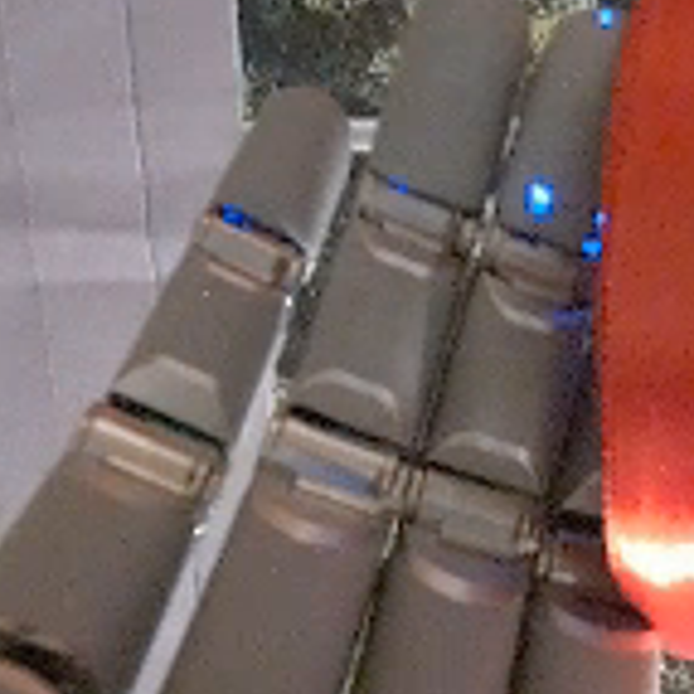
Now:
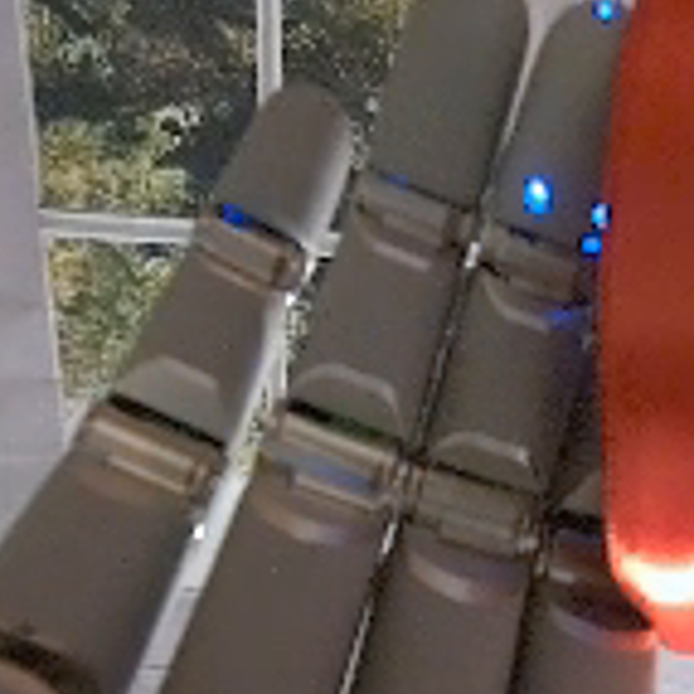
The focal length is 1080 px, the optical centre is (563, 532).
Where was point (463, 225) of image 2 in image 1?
moved
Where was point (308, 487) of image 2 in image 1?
moved
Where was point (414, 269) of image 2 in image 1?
moved
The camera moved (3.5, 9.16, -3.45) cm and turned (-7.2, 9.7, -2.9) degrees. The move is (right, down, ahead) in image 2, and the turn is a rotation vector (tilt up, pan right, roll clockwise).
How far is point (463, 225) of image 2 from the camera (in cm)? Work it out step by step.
Same point in image 1: it moved, so can't triangulate
Estimated depth ~ 12.1 cm
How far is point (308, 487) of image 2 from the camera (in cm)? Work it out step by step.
Same point in image 1: it moved, so can't triangulate
Estimated depth ~ 10.9 cm
